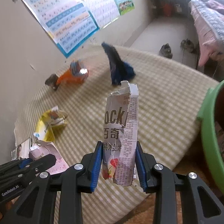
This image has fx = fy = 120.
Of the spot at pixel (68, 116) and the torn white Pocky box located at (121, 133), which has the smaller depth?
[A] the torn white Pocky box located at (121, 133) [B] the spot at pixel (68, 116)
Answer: A
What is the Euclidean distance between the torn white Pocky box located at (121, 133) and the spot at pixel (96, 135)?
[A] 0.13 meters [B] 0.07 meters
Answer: A
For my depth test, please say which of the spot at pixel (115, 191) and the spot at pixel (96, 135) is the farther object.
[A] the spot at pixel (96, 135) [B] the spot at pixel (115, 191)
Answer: A
